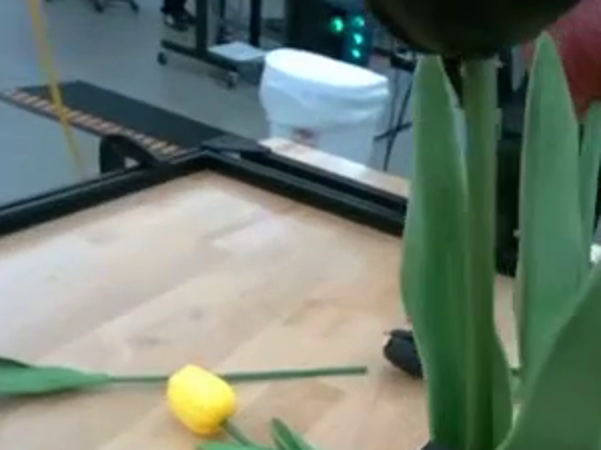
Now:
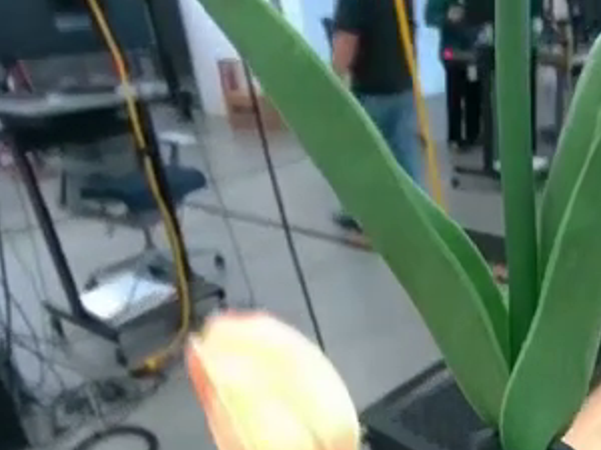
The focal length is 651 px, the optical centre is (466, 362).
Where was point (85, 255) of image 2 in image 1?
out of view
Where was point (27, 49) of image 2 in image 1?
out of view
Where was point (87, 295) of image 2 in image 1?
out of view
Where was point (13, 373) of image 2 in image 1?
out of view
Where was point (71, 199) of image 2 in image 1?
out of view
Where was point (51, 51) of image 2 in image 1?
out of view
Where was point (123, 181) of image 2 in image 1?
out of view
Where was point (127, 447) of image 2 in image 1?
out of view
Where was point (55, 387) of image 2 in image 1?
out of view
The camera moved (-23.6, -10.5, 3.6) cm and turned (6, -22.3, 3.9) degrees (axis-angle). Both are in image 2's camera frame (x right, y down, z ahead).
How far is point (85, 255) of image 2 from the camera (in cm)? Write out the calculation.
Match in image 1: out of view, so can't triangulate
Estimated depth ≈ 354.0 cm
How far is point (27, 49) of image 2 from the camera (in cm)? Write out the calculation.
Match in image 1: out of view, so can't triangulate
Estimated depth ≈ 229.2 cm
